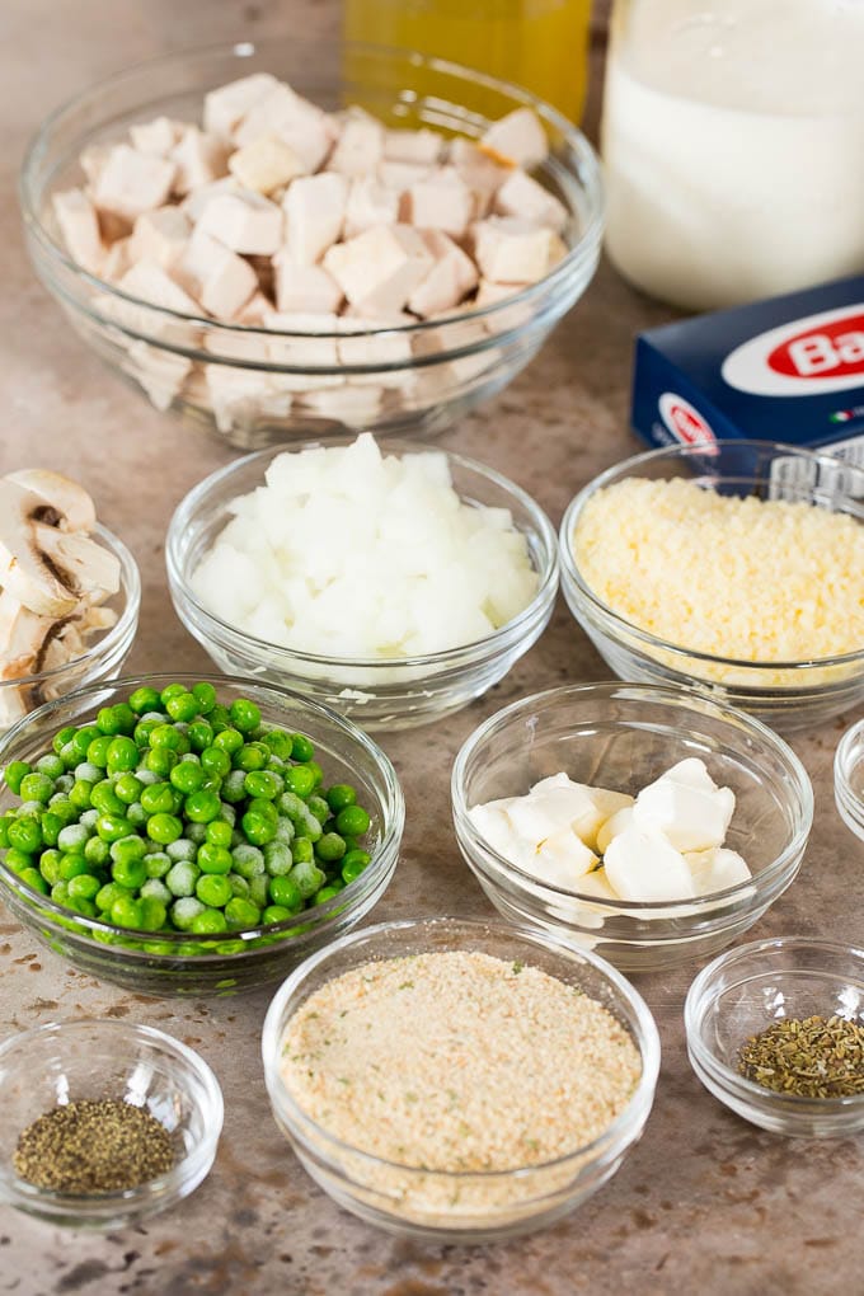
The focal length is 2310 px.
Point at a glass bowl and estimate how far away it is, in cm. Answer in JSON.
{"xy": [388, 357], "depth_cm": 68.7}
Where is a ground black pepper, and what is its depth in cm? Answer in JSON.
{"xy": [93, 1147], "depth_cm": 53.6}
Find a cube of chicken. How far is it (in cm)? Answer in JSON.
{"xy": [380, 267], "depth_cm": 70.3}
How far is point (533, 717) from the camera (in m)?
0.634
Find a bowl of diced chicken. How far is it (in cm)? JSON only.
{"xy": [313, 235], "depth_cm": 71.2}
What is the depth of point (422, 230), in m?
0.732
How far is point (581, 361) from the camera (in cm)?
81.4
